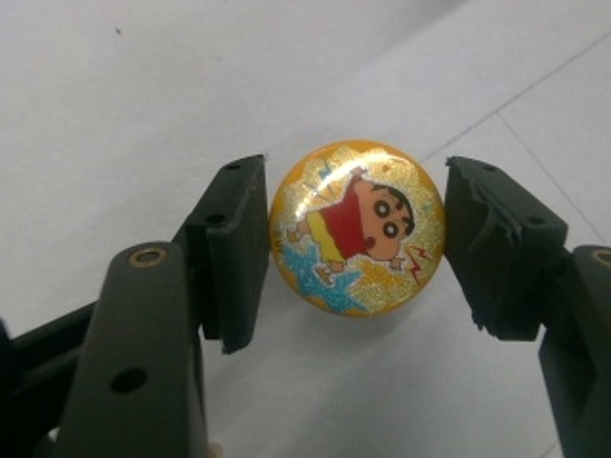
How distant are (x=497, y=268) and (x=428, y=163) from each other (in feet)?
0.21

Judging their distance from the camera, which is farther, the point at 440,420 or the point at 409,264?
the point at 440,420

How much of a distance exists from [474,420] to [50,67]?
17.7 centimetres

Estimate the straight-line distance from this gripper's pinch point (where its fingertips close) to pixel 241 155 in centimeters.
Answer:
4.8

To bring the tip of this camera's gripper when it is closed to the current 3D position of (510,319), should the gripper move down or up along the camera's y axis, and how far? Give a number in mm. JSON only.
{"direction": "down", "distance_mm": 23}

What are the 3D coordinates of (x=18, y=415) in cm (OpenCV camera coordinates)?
(-4.3, 2.8, 6.4)

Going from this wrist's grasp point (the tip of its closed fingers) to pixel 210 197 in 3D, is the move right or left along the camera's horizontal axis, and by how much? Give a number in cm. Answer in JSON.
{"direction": "left", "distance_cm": 3.1}

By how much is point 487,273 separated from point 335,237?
33 mm

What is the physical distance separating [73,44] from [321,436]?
0.15 metres

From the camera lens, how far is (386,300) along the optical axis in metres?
0.09

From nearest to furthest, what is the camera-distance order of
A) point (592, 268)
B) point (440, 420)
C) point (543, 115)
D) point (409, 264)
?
point (592, 268) < point (409, 264) < point (440, 420) < point (543, 115)

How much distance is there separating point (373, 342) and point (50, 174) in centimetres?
11.4

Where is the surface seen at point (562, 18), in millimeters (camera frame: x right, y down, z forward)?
(98, -81, 152)

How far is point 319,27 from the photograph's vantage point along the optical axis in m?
0.15

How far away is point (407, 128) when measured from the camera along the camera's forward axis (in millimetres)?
141

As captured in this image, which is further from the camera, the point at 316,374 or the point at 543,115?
the point at 543,115

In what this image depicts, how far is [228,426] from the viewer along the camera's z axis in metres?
0.12

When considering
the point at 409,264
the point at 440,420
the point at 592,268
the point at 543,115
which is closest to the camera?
the point at 592,268

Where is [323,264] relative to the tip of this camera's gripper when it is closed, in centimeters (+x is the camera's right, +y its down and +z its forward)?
(-0.7, 1.2, -1.4)

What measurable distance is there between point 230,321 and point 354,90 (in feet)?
0.31

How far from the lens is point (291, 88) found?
0.469 feet

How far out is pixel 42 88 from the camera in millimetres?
141

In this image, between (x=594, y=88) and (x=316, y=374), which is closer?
(x=316, y=374)

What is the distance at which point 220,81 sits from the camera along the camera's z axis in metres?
0.14

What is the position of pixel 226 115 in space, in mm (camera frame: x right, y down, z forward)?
(-26, -38, 140)

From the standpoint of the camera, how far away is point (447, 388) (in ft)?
0.40

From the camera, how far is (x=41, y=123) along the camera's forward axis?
0.14 metres
